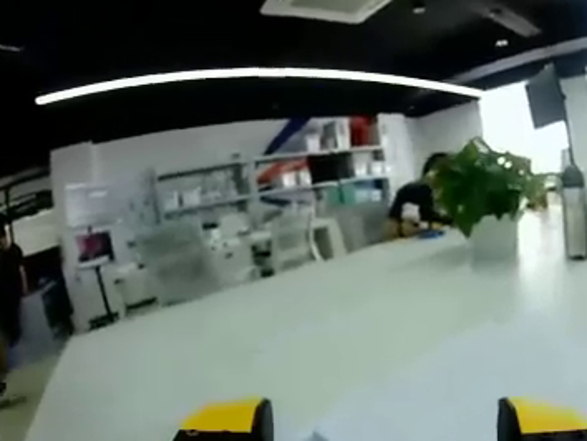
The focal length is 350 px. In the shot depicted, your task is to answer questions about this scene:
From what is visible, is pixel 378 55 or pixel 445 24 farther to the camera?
pixel 378 55

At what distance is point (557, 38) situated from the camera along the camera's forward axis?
3533mm

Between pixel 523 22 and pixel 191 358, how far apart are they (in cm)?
492.9

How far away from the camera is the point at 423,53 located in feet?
14.410

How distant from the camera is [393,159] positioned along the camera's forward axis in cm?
643.5

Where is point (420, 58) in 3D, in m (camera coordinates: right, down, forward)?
(1.722, -2.439, 4.560)

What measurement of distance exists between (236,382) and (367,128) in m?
6.396

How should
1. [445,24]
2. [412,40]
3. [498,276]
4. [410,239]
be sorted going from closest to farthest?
[498,276] → [410,239] → [445,24] → [412,40]

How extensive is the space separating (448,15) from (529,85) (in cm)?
193.4

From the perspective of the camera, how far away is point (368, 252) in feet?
4.582

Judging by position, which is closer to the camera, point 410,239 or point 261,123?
point 410,239

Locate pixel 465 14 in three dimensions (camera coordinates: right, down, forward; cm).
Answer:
(179.9, -249.1, 323.1)

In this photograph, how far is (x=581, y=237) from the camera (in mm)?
642

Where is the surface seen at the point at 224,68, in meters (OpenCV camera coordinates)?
(-0.841, -1.678, 3.638)

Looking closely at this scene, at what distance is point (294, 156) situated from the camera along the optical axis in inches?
228.55

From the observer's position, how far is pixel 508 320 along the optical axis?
0.463 meters

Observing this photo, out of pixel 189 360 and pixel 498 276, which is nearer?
pixel 189 360

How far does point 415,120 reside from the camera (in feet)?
22.112

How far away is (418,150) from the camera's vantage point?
666.0 cm

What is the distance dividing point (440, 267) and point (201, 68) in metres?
3.722

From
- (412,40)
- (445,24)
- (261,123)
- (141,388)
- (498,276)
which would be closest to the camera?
(141,388)

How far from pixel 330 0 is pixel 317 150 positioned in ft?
12.030

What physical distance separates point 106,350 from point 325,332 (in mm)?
588
